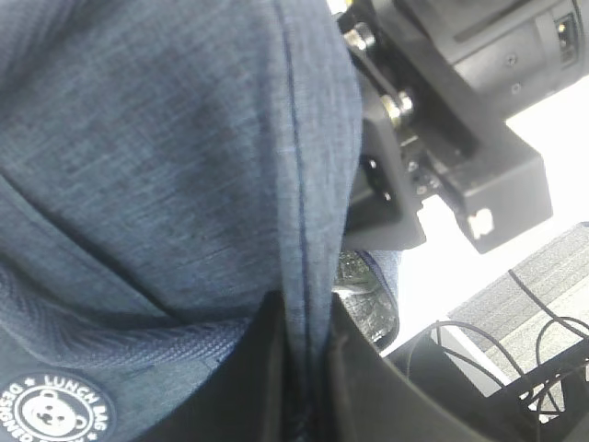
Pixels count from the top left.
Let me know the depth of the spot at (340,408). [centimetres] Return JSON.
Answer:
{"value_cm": 7.2}
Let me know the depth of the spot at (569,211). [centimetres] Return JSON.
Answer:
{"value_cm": 41.6}
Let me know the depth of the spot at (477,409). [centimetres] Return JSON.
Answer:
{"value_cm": 60.3}
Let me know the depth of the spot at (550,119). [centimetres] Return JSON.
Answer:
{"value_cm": 39.4}
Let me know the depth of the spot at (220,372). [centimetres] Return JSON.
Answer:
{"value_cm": 8.2}
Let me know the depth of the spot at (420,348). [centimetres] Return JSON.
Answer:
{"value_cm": 60.6}
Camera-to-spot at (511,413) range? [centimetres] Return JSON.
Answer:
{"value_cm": 59.1}
